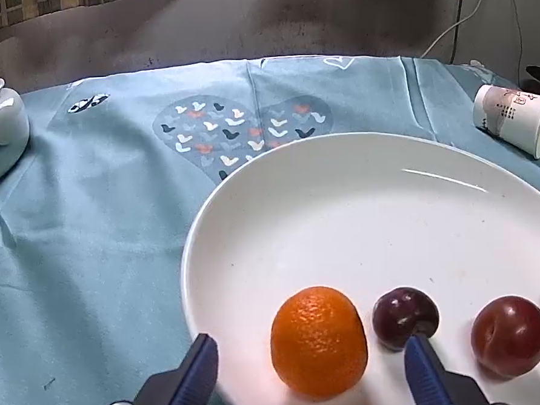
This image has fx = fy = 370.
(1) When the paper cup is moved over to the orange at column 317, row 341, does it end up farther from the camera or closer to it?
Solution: Closer
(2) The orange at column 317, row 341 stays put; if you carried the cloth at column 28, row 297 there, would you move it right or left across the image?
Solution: Right
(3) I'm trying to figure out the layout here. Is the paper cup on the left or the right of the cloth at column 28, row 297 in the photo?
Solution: Right
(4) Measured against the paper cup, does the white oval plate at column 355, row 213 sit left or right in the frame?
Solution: Left
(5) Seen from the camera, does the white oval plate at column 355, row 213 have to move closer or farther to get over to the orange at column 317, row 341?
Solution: Closer
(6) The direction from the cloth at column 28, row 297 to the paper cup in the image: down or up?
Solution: Up
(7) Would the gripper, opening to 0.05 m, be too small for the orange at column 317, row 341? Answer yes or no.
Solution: No
